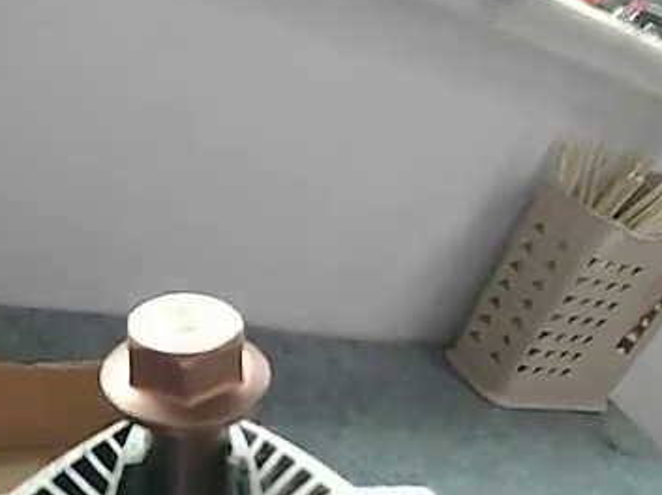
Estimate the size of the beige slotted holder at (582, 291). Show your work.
True size ≈ 15.7 cm
Edge pixels: (523, 408), (623, 227)
Apparent size = √((623 - 523)² + (408 - 227)²) = 207 px
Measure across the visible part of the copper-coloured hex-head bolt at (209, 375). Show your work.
True size ≈ 2.0 cm
Edge pixels: (128, 334), (256, 400)
Apparent size = √((256 - 128)² + (400 - 334)²) = 144 px
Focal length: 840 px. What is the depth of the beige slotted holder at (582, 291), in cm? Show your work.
Depth = focal length × true size / apparent size = 840 × 15.7 / 207 = 63.7 cm
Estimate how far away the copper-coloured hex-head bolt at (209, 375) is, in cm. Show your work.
Depth = focal length × true size / apparent size = 840 × 2.0 / 144 = 11.7 cm
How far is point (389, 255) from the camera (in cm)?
61.5
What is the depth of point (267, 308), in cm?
59.7
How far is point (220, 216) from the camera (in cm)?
53.5
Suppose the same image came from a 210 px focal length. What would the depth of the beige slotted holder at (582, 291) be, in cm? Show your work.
Depth = focal length × true size / apparent size = 210 × 15.7 / 207 = 15.9 cm
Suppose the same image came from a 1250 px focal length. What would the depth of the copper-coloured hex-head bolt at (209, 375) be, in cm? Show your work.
Depth = focal length × true size / apparent size = 1250 × 2.0 / 144 = 17.4 cm
